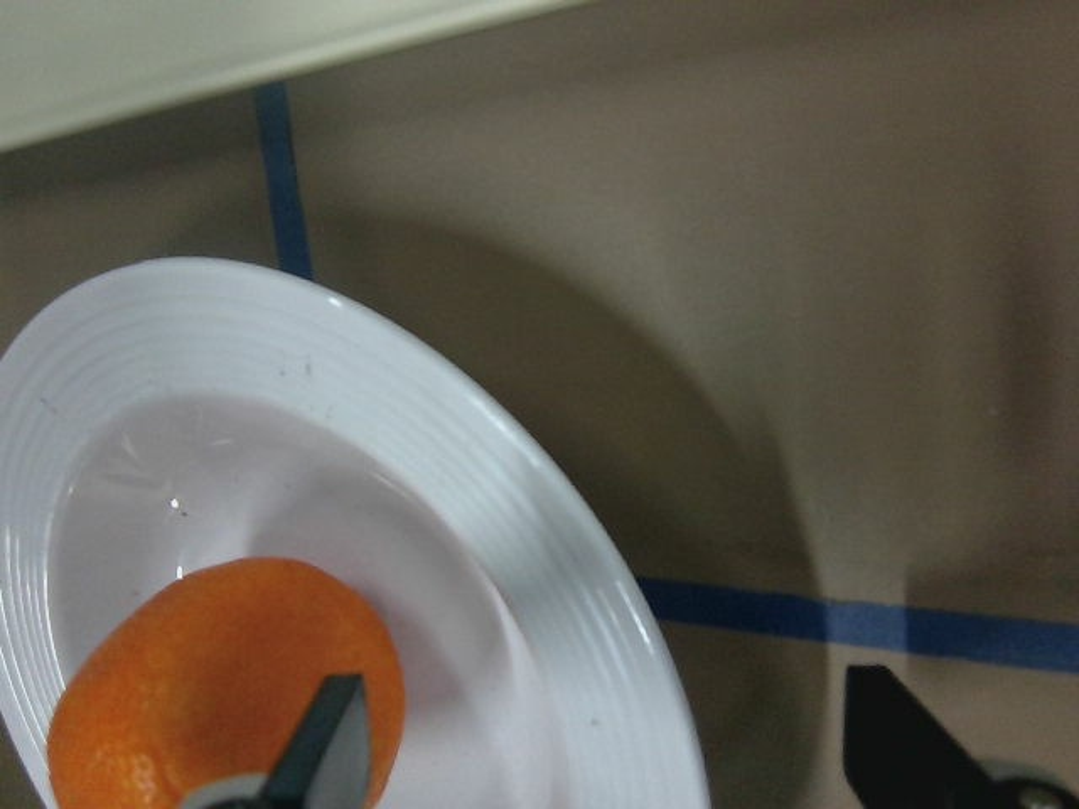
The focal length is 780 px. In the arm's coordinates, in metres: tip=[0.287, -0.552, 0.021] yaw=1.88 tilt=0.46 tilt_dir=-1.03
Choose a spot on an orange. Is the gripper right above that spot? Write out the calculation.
Orange: at (193, 698)
Where the gripper would land: (602, 691)
Gap right in the image ≈ -0.067 m
Gap up in the image ≈ 0.007 m
Image right, in the arm's axes = (cos(yaw), sin(yaw)) = (cos(1.88), sin(1.88)) = (-0.304, 0.953)
Image up, in the arm's axes = (-sin(yaw), cos(yaw)) = (-0.953, -0.304)
Move = gap right × image right + gap up × image up = -0.067 × (-0.304, 0.953) + 0.007 × (-0.953, -0.304) = (0.014, -0.066) m
New position = tip + move = (0.287, -0.552) + (0.014, -0.066) = (0.301, -0.618) m
Length of the move = √(0.014² + (-0.066)²) = 0.067 m
Lined up (within 0.02 m)? 0.067 ≥ 0.02, so no
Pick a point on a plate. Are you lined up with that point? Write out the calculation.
Plate: at (208, 412)
Where the gripper would land: (602, 691)
Gap right in the image ≈ -0.100 m
Gap up in the image ≈ 0.053 m
Image right, in the arm's axes = (cos(yaw), sin(yaw)) = (cos(1.88), sin(1.88)) = (-0.304, 0.953)
Image up, in the arm's axes = (-sin(yaw), cos(yaw)) = (-0.953, -0.304)
Move = gap right × image right + gap up × image up = -0.100 × (-0.304, 0.953) + 0.053 × (-0.953, -0.304) = (-0.020, -0.111) m
New position = tip + move = (0.287, -0.552) + (-0.020, -0.111) = (0.267, -0.663) m
Length of the move = √((-0.020)² + (-0.111)²) = 0.113 m
Lined up (within 0.02 m)? 0.113 ≥ 0.02, so no
